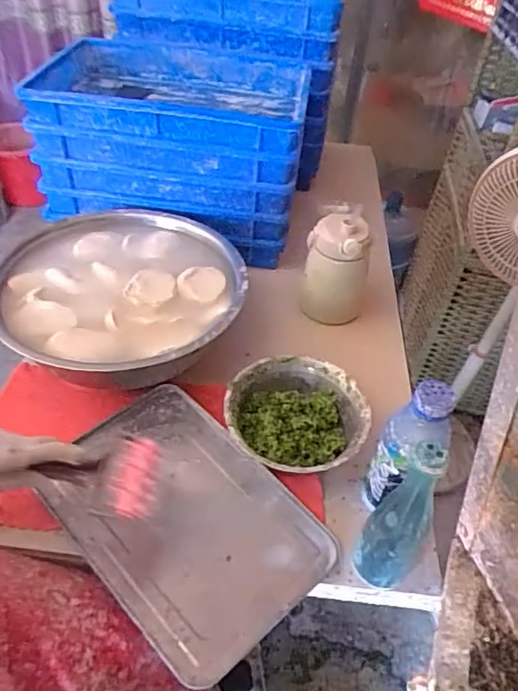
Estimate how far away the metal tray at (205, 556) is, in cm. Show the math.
Endpoints: (86, 432), (274, 627)
True span ≈ 33.1 cm
Apparent span = √((274 - 86)² + (627 - 432)²) = 271 px
Focal length ≈ 520 px
Depth = focal length × true span / apparent span = 520 × 33.1 / 271 = 63.5 cm
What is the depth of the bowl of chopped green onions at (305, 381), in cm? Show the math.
Endpoints: (223, 413), (371, 413)
True span ≈ 20.4 cm
Apparent span = 371 - 223 = 148 px
Depth = focal length × true span / apparent span = 520 × 20.4 / 148 = 71.7 cm
